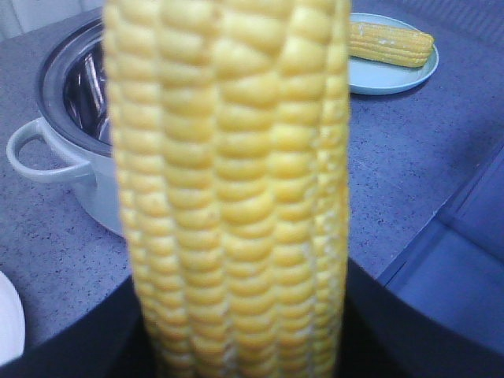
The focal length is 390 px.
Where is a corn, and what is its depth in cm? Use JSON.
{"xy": [228, 90], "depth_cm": 6.2}
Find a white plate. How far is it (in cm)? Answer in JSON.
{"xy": [372, 78], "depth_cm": 55.0}
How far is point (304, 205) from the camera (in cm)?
7.2
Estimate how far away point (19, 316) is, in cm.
30.1
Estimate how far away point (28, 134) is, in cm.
31.0
